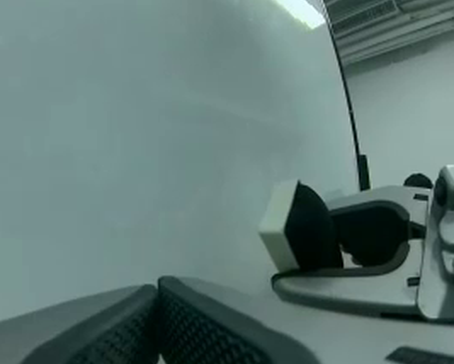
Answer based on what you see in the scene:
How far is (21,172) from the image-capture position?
10.0 cm

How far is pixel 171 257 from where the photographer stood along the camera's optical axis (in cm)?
16.6

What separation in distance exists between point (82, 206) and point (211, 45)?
0.600 feet

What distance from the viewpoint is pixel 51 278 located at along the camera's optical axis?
0.108 m

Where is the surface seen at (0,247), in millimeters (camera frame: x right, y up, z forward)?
(-104, -35, 90)

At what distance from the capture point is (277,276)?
0.177 m

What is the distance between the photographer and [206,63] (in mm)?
210

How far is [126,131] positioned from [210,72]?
104 millimetres

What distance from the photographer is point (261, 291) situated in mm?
238

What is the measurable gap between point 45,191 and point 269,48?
0.299 metres

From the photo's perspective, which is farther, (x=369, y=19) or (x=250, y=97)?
(x=369, y=19)

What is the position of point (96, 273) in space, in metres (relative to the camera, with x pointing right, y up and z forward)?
(-0.070, -0.053, 0.127)

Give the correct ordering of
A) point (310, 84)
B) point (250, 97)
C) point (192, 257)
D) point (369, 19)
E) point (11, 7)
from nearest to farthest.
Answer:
1. point (11, 7)
2. point (192, 257)
3. point (250, 97)
4. point (310, 84)
5. point (369, 19)

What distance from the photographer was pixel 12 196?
3.78 inches

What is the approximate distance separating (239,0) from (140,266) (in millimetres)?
302

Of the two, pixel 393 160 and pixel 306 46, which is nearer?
pixel 306 46

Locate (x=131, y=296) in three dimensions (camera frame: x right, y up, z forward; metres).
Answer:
(-0.033, -0.043, 0.086)

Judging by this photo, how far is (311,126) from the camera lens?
362mm

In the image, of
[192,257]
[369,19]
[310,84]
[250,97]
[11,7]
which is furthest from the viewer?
[369,19]

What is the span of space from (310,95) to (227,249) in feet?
0.899

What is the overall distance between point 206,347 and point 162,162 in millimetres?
118

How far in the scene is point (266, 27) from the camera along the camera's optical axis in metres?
0.306

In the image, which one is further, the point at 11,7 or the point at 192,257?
the point at 192,257
